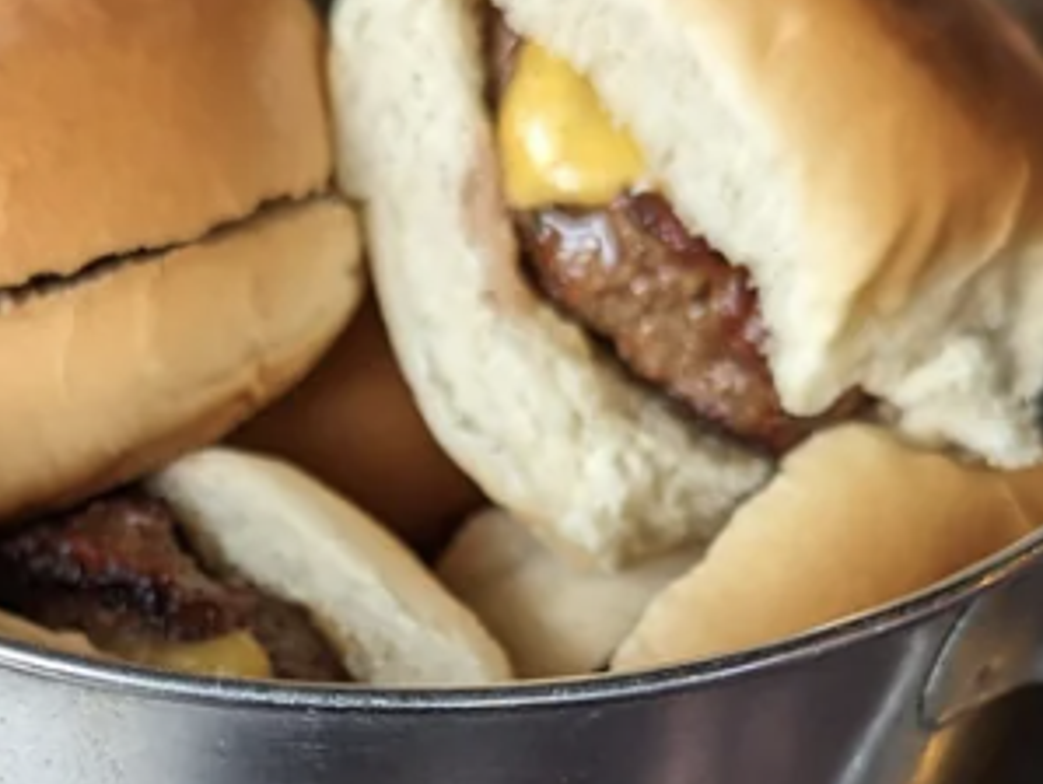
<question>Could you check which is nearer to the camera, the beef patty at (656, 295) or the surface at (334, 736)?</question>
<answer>the surface at (334, 736)</answer>
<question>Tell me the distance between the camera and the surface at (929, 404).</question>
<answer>approx. 382 mm</answer>
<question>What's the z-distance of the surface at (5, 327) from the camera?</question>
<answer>approx. 369 mm</answer>
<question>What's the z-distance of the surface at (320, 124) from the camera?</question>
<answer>approx. 394 mm</answer>
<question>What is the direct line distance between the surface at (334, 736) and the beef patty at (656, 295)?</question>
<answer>approx. 95 mm</answer>
